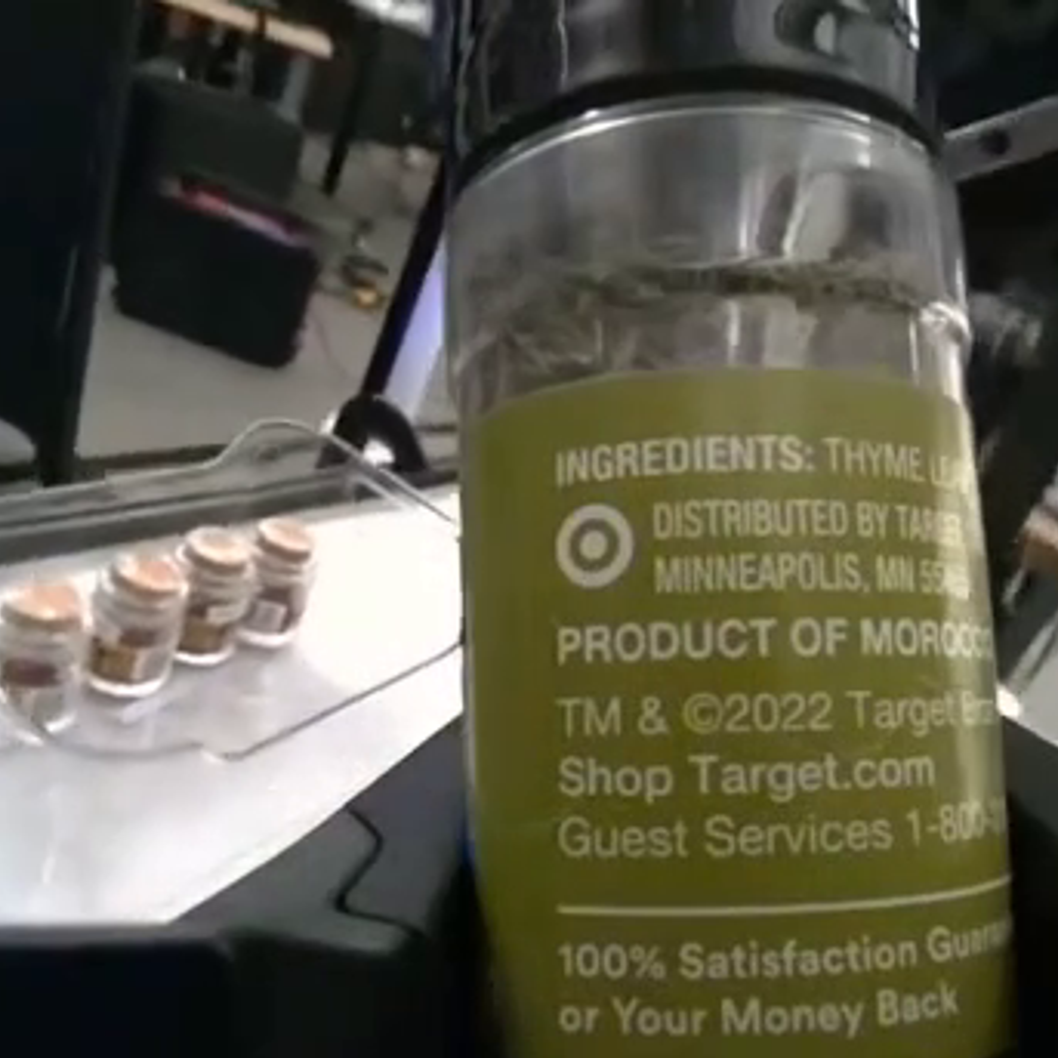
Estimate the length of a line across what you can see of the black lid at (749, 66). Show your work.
True size ≈ 3.8 cm
Edge pixels: (457, 91), (918, 52)
Apparent size = √((918 - 457)² + (91 - 52)²) = 463 px
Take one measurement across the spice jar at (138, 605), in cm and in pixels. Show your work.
True size ≈ 6.7 cm
Edge pixels: (132, 694), (143, 552)
Apparent size = √((143 - 132)² + (694 - 552)²) = 142 px
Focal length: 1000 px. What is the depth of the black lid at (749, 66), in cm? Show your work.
Depth = focal length · true size / apparent size = 1000 · 3.8 / 463 = 8.2 cm
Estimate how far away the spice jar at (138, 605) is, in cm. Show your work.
Depth = focal length · true size / apparent size = 1000 · 6.7 / 142 = 47.2 cm
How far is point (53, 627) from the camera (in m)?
0.403
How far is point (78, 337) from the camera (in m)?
1.716
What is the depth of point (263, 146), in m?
3.258
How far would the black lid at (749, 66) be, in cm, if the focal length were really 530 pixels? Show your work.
Depth = focal length · true size / apparent size = 530 · 3.8 / 463 = 4.3 cm
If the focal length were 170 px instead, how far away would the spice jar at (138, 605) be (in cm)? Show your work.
Depth = focal length · true size / apparent size = 170 · 6.7 / 142 = 8.0 cm
